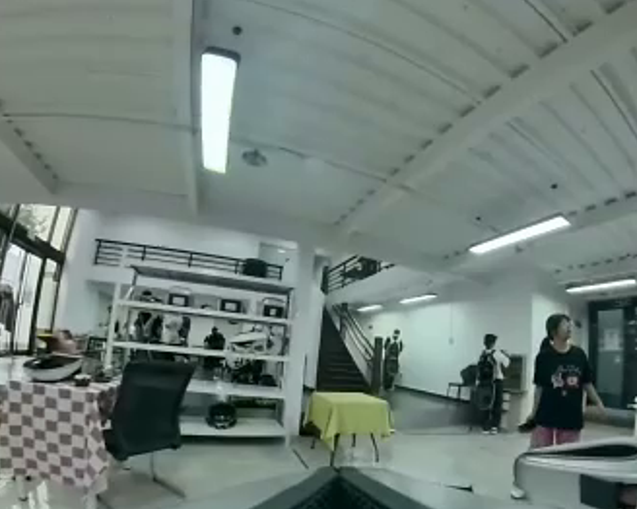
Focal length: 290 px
Depth-wise, which is further back, pixel [550, 154] or pixel [358, 216]? Answer: pixel [358, 216]
Depth-wise, which is further back, pixel [432, 430] or pixel [507, 449]? Answer: pixel [432, 430]
4 m — is pixel [577, 177] closer than that to the camera? Write 1 for yes and 0 for no. Answer: 1
How far is pixel [467, 173] away from pixel [455, 463]? Answer: 3.13 m
Guess how far pixel [467, 173] is from the lens. Answer: 2.70 m
Let me know the depth of pixel [455, 463]. Answer: 2.52 m
